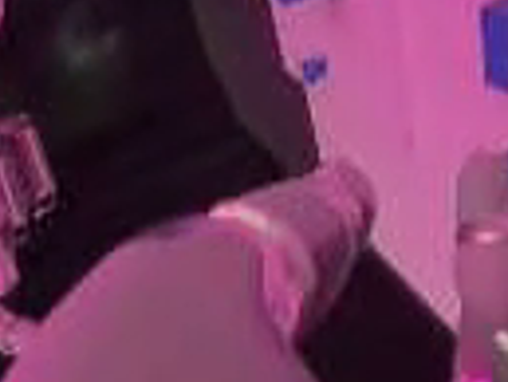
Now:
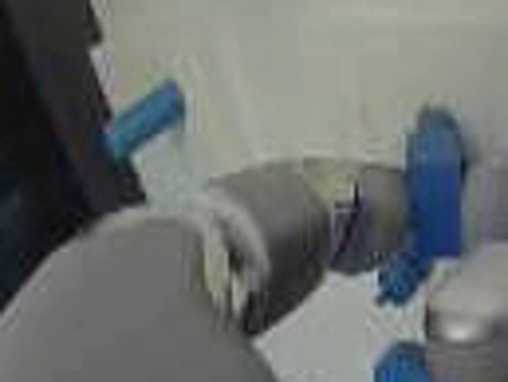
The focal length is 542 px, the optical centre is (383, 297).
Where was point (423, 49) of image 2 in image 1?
out of view
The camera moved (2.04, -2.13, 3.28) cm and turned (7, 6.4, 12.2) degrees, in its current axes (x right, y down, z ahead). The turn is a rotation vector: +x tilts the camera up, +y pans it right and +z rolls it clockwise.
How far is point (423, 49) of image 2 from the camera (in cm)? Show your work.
Same point in image 1: out of view, so can't triangulate
Estimated depth ~ 14.4 cm
